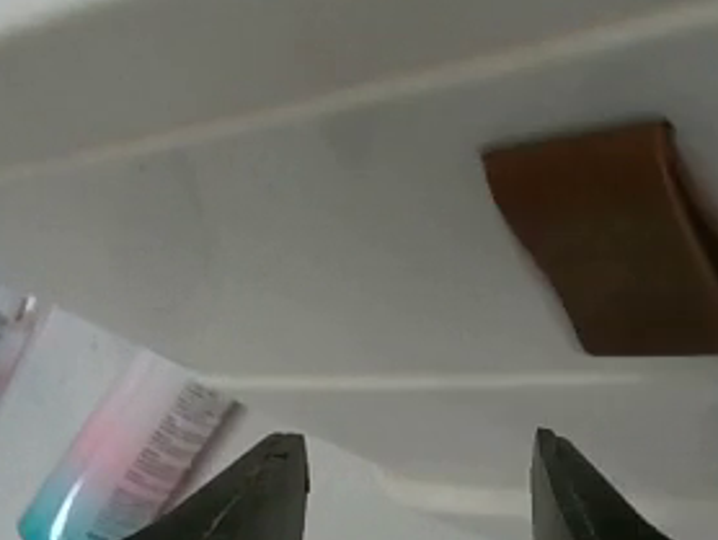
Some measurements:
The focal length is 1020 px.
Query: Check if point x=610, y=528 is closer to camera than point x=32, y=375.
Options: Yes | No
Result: Yes
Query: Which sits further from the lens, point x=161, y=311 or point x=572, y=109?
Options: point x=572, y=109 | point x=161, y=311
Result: point x=161, y=311
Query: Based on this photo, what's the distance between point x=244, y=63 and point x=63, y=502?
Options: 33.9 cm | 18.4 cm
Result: 33.9 cm
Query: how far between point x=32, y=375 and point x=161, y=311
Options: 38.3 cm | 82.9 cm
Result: 38.3 cm
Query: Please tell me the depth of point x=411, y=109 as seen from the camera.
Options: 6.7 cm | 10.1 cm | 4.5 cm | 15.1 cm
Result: 10.1 cm
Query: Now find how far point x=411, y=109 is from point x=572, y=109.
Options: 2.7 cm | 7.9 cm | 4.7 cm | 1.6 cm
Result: 1.6 cm
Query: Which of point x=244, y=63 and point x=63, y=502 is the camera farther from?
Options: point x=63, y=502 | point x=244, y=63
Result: point x=63, y=502
